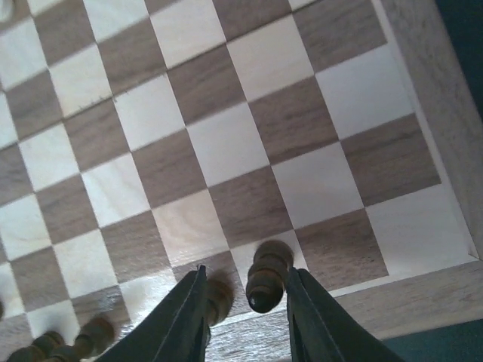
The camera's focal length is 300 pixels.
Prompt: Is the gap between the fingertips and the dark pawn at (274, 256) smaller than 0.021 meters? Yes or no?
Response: No

